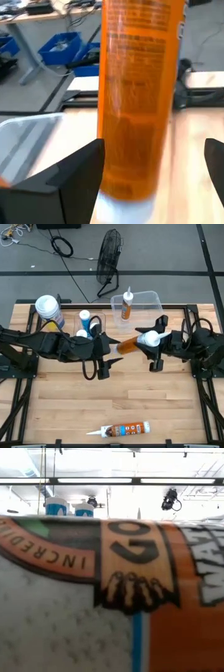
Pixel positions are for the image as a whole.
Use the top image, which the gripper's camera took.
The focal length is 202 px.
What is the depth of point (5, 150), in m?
0.489
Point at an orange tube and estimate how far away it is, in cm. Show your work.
Location: (136, 93)
Edge pixels: (97, 98), (171, 101)
Apparent size = √((171 − 97)² + (101 − 98)²) = 74 px
True size ≈ 4.5 cm
Distance from the camera = focal length × true size ÷ apparent size = 202 × 4.5 ÷ 74 = 12.3 cm
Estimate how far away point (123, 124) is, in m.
0.118
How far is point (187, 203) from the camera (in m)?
0.431
